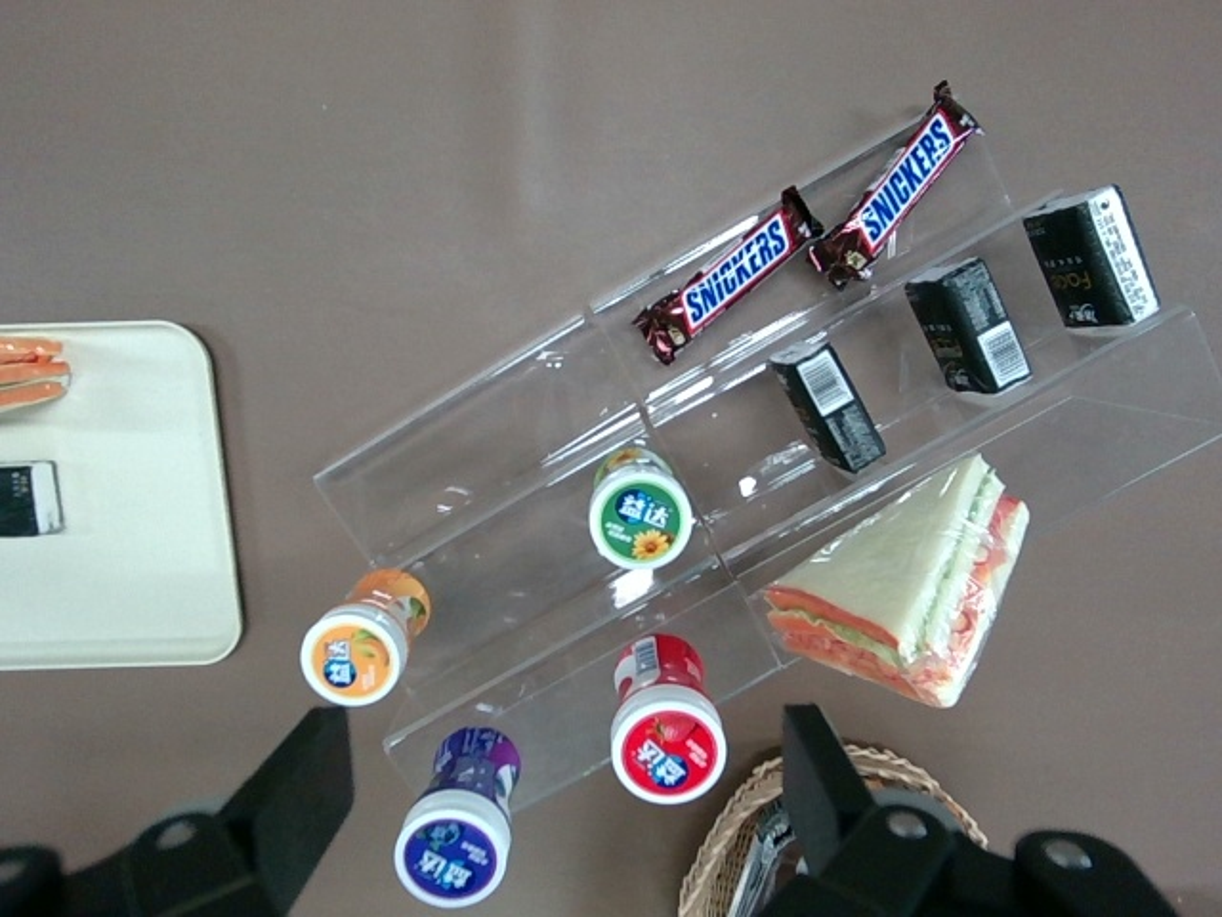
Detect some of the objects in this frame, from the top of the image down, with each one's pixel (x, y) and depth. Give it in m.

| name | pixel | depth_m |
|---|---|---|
| chocolate bar | [1087, 249] | 0.401 |
| chocolate bar | [846, 253] | 0.494 |
| chocolate bar | [959, 308] | 0.401 |
| chocolate bar | [671, 323] | 0.502 |
| wrapped sandwich | [33, 371] | 0.521 |
| small black box | [814, 379] | 0.408 |
| chocolate bar | [29, 491] | 0.531 |
| clear plastic display rack | [482, 493] | 0.563 |
| white bottle green label | [640, 522] | 0.394 |
| white tray | [142, 572] | 0.570 |
| wrapped sandwich | [905, 600] | 0.333 |
| white bottle red cap | [669, 744] | 0.346 |
| white bottle purple cap | [453, 847] | 0.351 |
| wicker basket | [709, 885] | 0.561 |

